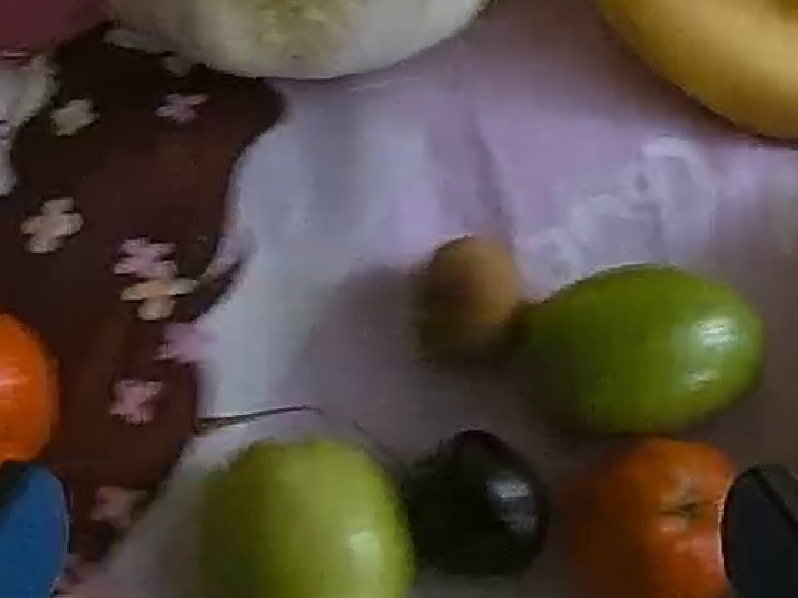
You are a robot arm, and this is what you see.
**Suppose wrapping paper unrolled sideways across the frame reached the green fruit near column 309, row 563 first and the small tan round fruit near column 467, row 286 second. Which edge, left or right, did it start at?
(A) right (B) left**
B

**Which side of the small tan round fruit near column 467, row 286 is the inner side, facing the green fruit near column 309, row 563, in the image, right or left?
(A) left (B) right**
A

